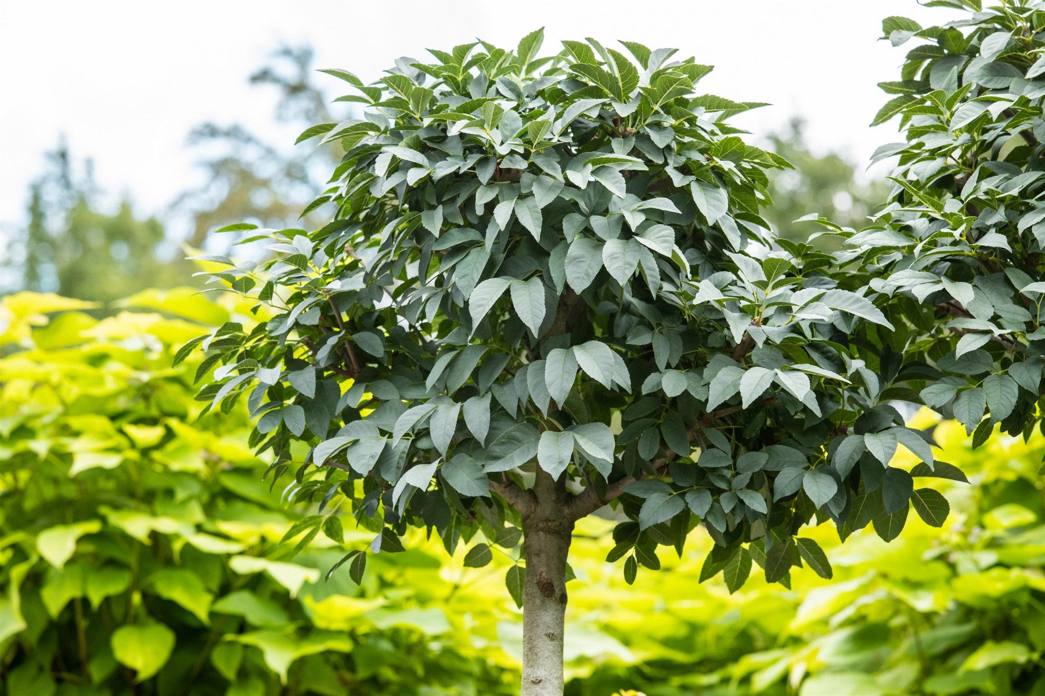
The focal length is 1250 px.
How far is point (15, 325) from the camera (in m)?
2.438
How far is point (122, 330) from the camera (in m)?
2.385
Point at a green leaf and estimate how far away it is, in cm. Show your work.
Location: (252, 608)
Edge pixels: (217, 600), (288, 619)
Size in the image = √((288 - 217)² + (619 - 600)²) = 73 px
True size ≈ 13.1 cm
Distance = focal length × true size / size in the image = 1250 × 13.1 / 73 = 224.3 cm
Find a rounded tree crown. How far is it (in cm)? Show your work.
Location: (569, 318)
Edge pixels: (261, 235), (925, 444)
Size in the image = √((925 - 261)² + (444 - 235)²) = 696 px
True size ≈ 72.8 cm
Distance = focal length × true size / size in the image = 1250 × 72.8 / 696 = 130.7 cm
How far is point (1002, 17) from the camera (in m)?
1.426
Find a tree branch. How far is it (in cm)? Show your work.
Location: (616, 487)
Edge pixels: (568, 515), (697, 432)
Size in the image = √((697 - 568)² + (515 - 432)²) = 153 px
True size ≈ 17.6 cm
Distance = focal length × true size / size in the image = 1250 × 17.6 / 153 = 143.8 cm
